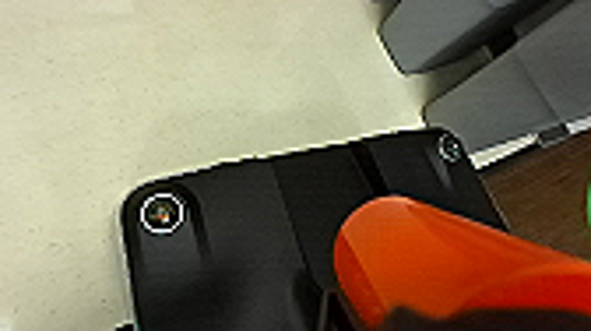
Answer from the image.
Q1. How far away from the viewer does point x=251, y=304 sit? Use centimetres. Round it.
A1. About 43cm

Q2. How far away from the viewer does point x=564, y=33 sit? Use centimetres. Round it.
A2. About 70cm

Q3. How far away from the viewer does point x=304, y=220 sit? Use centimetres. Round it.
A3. About 53cm

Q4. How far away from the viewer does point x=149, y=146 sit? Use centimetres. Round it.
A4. About 76cm

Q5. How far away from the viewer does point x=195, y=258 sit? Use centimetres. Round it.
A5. About 44cm

